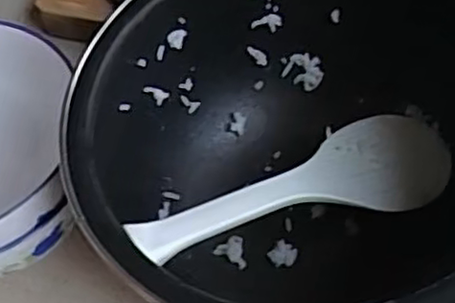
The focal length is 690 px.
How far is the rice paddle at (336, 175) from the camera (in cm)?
37.6
